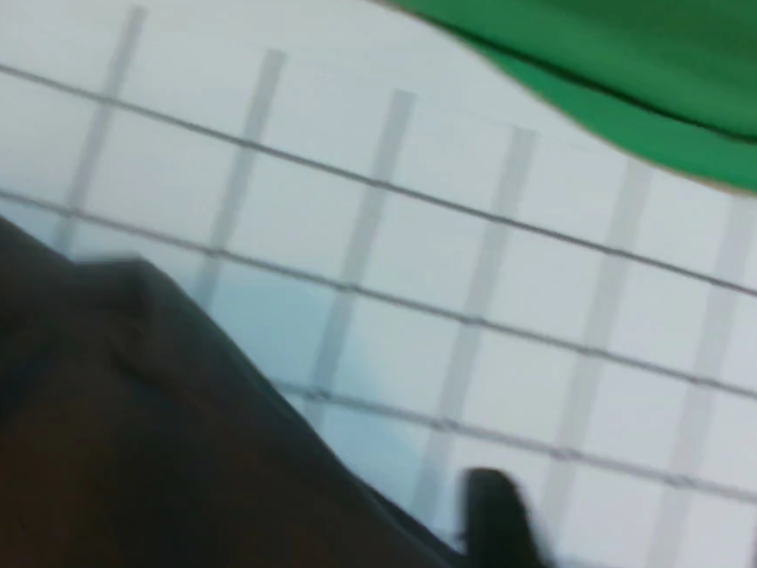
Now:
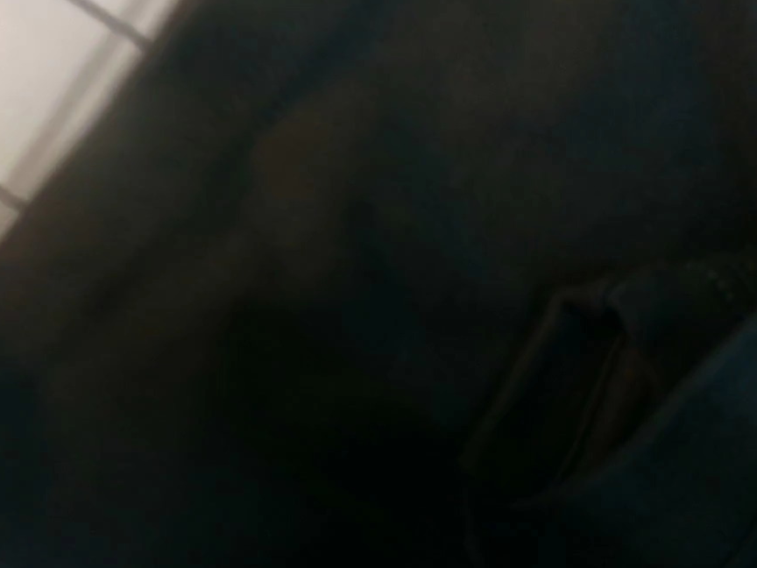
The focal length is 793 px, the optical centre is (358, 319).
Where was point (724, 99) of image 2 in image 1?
out of view
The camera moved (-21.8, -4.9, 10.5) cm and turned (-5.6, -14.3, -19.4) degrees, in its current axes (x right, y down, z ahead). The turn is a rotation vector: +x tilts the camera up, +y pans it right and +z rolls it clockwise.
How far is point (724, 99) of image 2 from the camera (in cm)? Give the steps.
In image 1: out of view, so can't triangulate
Estimated depth ≈ 15.0 cm
